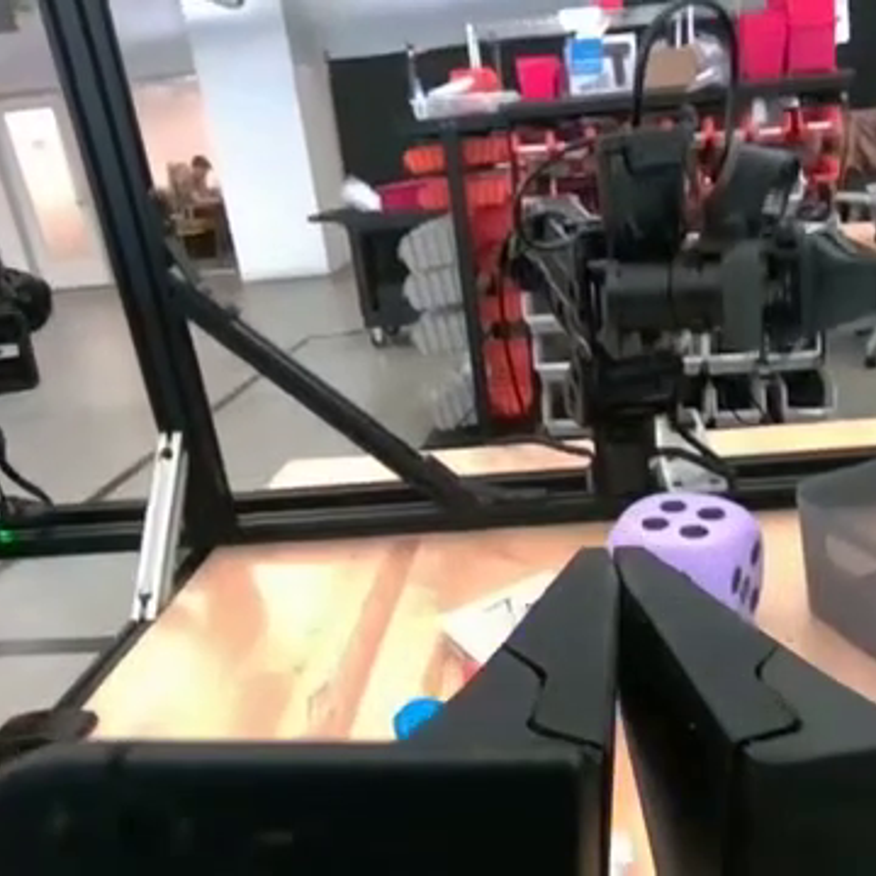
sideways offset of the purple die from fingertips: right by 84 mm
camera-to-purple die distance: 471 mm
